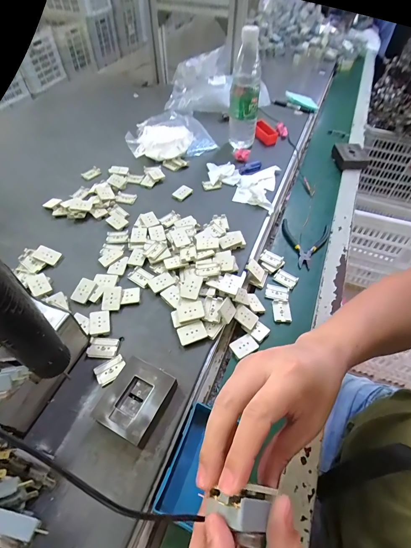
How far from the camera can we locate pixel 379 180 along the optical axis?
132.3 centimetres

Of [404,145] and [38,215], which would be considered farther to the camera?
[404,145]

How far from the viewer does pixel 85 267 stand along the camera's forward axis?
0.481 metres

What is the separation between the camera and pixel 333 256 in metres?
0.542

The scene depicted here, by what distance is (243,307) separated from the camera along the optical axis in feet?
1.473

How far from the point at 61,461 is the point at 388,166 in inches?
60.09

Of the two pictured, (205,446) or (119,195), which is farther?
(119,195)

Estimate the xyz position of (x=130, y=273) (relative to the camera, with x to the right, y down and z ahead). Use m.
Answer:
(-0.121, -0.001, 0.474)

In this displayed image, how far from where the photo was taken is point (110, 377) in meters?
0.373

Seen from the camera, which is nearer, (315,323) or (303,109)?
(315,323)

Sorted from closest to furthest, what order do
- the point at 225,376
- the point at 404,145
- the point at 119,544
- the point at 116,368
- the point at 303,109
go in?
the point at 119,544
the point at 116,368
the point at 225,376
the point at 303,109
the point at 404,145

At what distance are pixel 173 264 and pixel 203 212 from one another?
0.568ft

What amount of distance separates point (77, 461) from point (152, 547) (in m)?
0.115

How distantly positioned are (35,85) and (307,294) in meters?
2.148

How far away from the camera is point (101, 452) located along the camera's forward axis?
0.324 m

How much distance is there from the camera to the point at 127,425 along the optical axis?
1.047ft

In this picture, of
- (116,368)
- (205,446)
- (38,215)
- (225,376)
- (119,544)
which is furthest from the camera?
(38,215)

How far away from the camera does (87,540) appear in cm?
28.0

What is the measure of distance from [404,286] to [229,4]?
750 millimetres

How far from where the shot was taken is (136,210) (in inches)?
22.12

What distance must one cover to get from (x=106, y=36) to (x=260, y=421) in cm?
260.8

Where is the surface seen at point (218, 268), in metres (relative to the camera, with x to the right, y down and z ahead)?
(0.020, -0.009, 0.455)

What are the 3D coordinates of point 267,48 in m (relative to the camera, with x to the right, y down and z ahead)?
(0.225, -0.823, 1.065)
